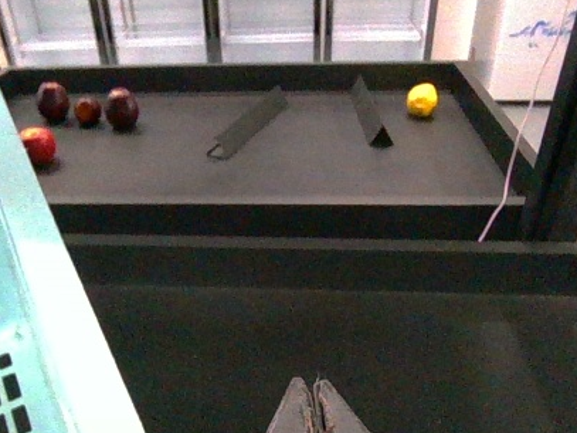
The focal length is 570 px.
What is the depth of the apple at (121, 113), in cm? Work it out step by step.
True span ≈ 8.9 cm
Edges: (121, 88), (121, 129)
Apparent span = 129 − 88 = 41 px
Distance = focal length × true span ÷ apparent span = 570 × 8.9 ÷ 41 = 123.7 cm
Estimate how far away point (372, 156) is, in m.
1.114
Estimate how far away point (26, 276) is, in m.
0.211
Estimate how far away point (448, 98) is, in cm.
137.7
